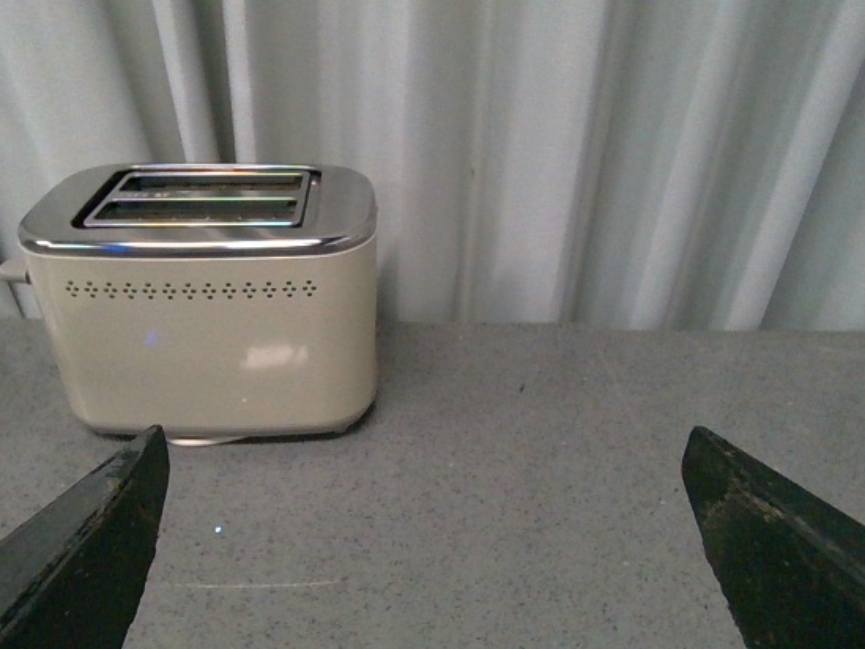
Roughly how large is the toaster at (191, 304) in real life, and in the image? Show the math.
True size ≈ 23.9 cm
Endpoints: (38, 304), (375, 304)
Size in pixels = 375 - 38 = 337 px
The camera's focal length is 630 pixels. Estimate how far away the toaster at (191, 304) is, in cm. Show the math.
Distance = focal length · true size / size in pixels = 630 · 23.9 / 337 = 44.7 cm
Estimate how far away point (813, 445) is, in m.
0.50
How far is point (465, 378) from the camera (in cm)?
58.3
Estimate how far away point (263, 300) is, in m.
0.43
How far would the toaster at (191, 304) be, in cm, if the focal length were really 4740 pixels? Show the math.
Distance = focal length · true size / size in pixels = 4740 · 23.9 / 337 = 336.2 cm
